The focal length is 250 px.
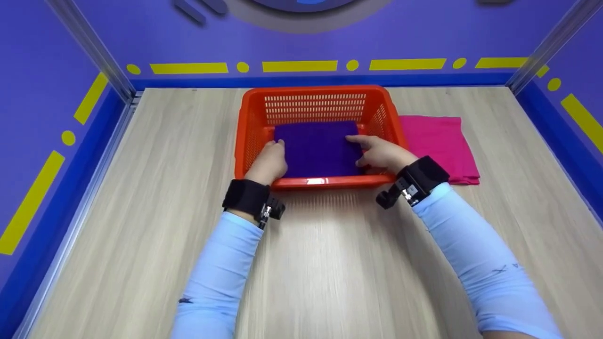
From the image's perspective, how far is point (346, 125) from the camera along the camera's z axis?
0.599 m

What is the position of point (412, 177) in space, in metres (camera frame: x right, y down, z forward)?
(0.189, 0.021, 0.410)

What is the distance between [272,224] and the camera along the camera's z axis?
53.4 cm

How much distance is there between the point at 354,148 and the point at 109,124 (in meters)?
0.714

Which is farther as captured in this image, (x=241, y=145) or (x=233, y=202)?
(x=241, y=145)

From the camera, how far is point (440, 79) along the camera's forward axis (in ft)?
2.540

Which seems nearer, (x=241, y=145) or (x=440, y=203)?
(x=440, y=203)

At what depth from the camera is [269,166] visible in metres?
0.437

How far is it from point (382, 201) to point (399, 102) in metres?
0.402

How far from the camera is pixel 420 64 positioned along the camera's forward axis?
730 mm

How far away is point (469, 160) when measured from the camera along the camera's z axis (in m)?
0.589

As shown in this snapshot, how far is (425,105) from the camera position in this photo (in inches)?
28.42

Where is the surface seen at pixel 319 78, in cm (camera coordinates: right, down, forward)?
(6.6, -26.7, 76.8)

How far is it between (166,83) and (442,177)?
77.9cm

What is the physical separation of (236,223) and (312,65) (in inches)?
20.89

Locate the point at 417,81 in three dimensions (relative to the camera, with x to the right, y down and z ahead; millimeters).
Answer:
(375, -261, 781)

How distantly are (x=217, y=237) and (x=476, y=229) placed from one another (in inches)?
14.80

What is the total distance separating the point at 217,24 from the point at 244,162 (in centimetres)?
38.3

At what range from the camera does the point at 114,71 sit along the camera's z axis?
71.0 centimetres

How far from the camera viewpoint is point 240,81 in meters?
0.762
